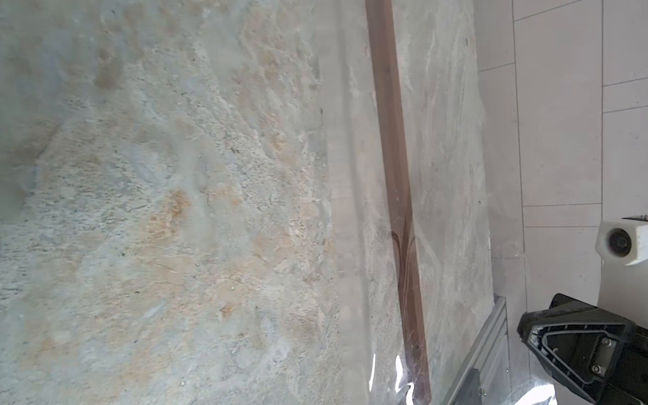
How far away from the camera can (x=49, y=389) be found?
145 millimetres

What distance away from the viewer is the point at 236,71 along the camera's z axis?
220 mm

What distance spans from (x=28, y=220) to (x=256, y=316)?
4.80 inches

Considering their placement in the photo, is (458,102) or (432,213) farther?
(458,102)

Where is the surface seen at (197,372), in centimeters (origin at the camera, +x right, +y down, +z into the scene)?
(-6.8, 8.6, 19.2)

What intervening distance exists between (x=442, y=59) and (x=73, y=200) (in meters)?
0.443

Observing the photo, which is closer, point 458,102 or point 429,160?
point 429,160

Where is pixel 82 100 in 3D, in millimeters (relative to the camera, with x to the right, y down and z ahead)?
(-101, -39, 161)

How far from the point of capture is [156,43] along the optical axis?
0.612 ft

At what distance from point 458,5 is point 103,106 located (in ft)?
1.682

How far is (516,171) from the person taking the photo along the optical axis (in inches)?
25.23

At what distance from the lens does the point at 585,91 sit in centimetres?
55.0

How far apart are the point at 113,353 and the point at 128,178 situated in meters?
0.074

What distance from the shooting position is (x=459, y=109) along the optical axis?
0.517m

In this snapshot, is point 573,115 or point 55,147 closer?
point 55,147

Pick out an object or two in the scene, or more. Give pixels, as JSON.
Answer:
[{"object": "clear sheet", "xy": [357, 170]}]

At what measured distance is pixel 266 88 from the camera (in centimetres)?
23.7

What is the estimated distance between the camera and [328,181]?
282 mm
